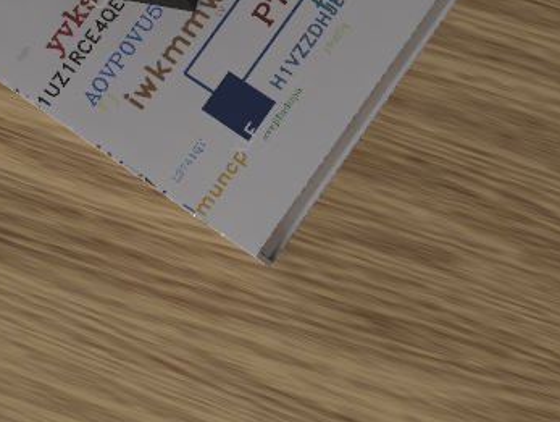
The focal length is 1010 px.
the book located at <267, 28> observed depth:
13.5 inches.
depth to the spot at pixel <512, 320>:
13.2 inches.
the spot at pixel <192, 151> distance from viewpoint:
13.3 inches.
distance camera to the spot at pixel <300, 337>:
13.7 inches.
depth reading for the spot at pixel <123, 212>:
14.4 inches.
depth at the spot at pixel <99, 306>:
14.2 inches.
